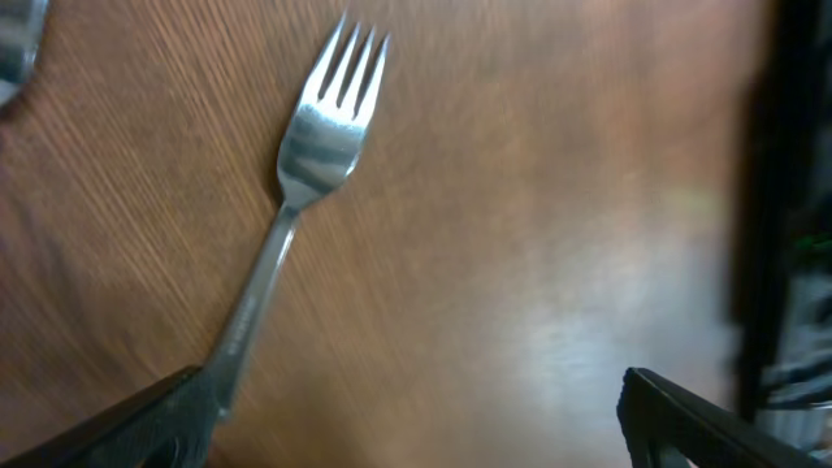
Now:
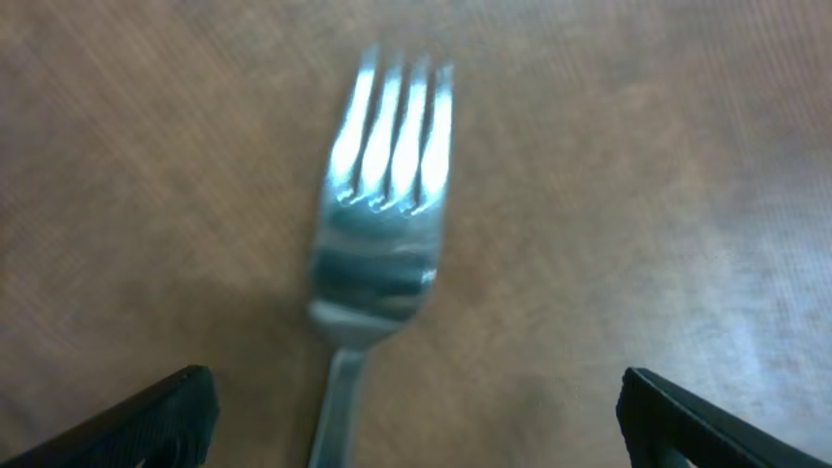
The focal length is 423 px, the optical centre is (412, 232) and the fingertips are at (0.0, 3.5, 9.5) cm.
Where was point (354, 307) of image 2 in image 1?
[301, 175]
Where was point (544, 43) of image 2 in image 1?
[447, 42]
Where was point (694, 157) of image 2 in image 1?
[518, 135]
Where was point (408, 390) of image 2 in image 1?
[320, 246]
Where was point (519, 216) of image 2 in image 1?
[413, 145]
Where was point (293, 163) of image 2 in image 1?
[279, 75]
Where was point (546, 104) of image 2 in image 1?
[440, 79]
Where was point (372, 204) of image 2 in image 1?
[326, 113]
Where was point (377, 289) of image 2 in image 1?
[318, 166]
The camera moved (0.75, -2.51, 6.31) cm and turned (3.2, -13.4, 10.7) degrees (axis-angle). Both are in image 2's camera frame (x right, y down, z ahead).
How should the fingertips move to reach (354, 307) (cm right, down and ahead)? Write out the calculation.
Same point in image 1: (301, 175)
Lens distortion: small
Without the rotation = (301, 175) rotated by (-3.2, 13.4, -10.7) degrees = (396, 212)
Shift in y = 212 - 307 = -95 px
Pixels from centre = 212 - 232 = -20 px
Depth = (focal length · move down - pixels from centre · move ahead) / shift = (423 · (-2.51) - (-20) · 6.31) / (-95) = (-1061.73 - (-126.2)) / (-95) = -935.53 / (-95) = 9.8 cm
Right of the camera = (x - centre x) · depth / focal length = (354 - 412) · 9.8 / 423 = -1.3 cm
Down from the camera = (y - centre y) · depth / focal length = (307 - 232) · 9.8 / 423 = 1.7 cm
From the fingertips = (right, down, depth) - fingertips = (-1.3, 1.7, 9.8) - (0.0, 3.5, 9.5) = (-1.3, -1.8, 0.3) cm
Between the fingers? maybe
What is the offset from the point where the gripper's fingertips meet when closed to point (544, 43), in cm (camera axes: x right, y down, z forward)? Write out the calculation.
Same point in image 1: (447, 42)
Lens distortion: small
Without the rotation = (447, 42) rotated by (-3.2, 13.4, -10.7) degrees = (513, 51)
Shift in x = 513 - 544 = -31 px
Pixels from centre = 513 - 412 = 101 px
Depth = (focal length · move right - pixels from centre · move ahead) / shift = (423 · 0.75 - 101 · 6.31) / (-31) = (317.25 - 637.31) / (-31) = -320.06 / (-31) = 10.3 cm
Right of the camera = (x - centre x) · depth / focal length = (544 - 412) · 10.3 / 423 = 3.2 cm
Down from the camera = (y - centre y) · depth / focal length = (43 - 232) · 10.3 / 423 = -4.6 cm
From the fingertips = (right, down, depth) - fingertips = (3.2, -4.6, 10.3) - (0.0, 3.5, 9.5) = (3.2, -8.1, 0.8) cm
Between the fingers? no
